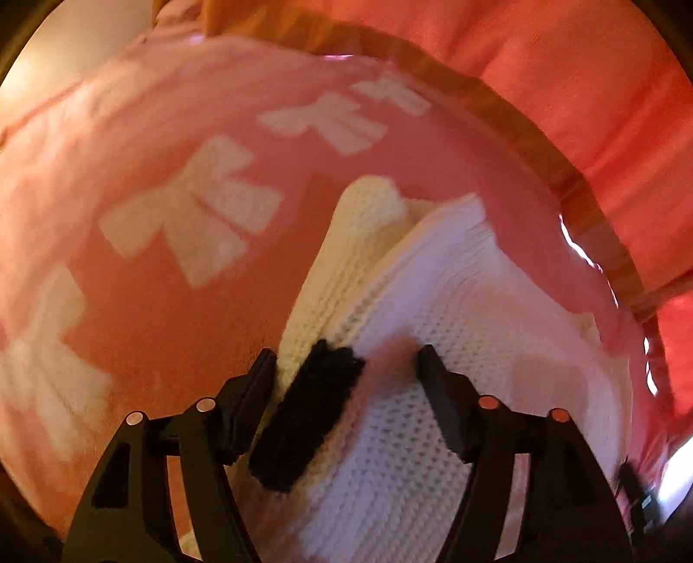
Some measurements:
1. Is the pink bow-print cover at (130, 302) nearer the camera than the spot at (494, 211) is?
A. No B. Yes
B. Yes
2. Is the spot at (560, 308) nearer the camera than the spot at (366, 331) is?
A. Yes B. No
B. No
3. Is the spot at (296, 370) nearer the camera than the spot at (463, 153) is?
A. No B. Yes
B. Yes
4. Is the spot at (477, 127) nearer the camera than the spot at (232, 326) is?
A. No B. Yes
A. No
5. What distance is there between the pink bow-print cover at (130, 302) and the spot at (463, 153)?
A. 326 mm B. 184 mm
A. 326 mm
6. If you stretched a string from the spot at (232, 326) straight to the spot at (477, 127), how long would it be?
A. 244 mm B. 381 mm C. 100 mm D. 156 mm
B. 381 mm
